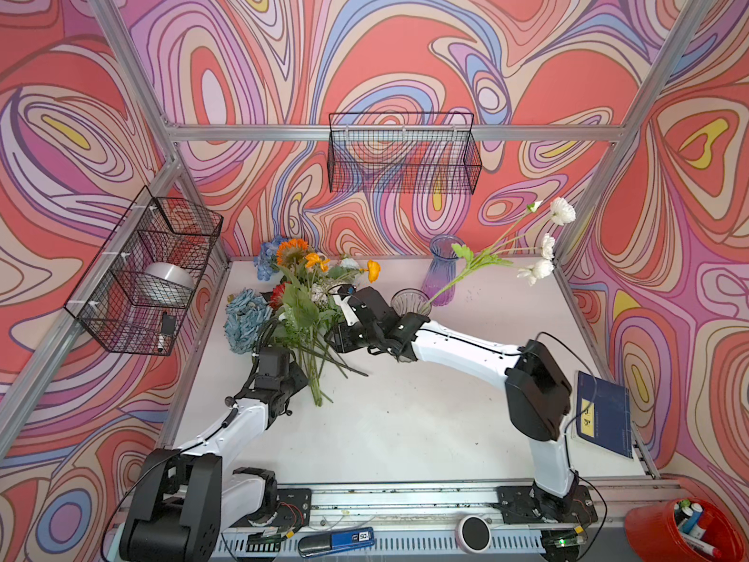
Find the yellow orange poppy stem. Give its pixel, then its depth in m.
(373, 268), 1.051 m
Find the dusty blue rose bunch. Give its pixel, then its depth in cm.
(246, 315), 91.1 cm
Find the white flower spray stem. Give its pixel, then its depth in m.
(563, 213), 0.702 m
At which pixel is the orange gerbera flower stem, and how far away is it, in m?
(288, 251), 0.994 m
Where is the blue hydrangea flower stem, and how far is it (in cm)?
(265, 261), 112.6 cm
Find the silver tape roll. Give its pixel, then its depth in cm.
(163, 283), 70.8 cm
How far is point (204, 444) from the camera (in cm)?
47.5
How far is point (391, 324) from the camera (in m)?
0.691
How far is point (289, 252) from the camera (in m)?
0.994
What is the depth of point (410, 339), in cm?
61.9
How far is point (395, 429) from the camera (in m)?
0.858
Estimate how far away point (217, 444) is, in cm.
48.0
